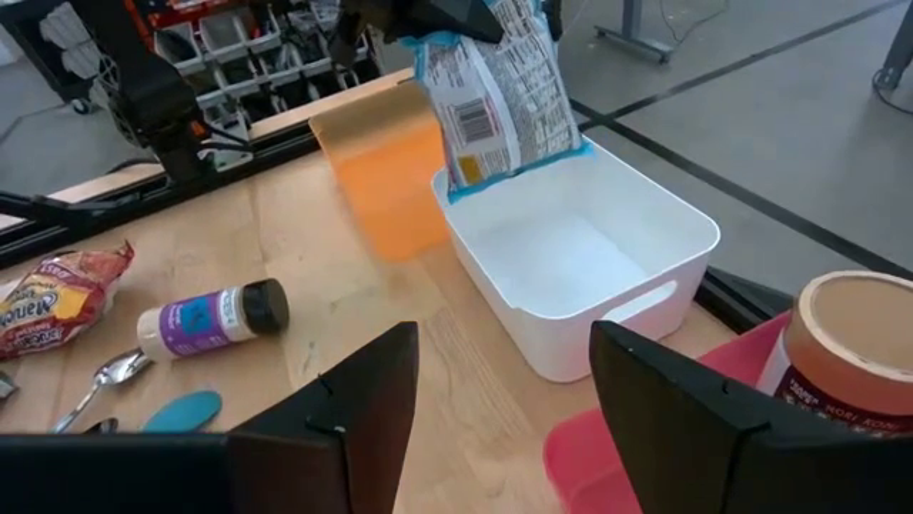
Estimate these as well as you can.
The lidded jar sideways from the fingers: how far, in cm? Right by 15.1cm
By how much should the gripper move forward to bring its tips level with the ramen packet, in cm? Around 23.7cm
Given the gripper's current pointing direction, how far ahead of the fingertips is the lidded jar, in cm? Around 6.6cm
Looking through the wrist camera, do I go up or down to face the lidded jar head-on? Down
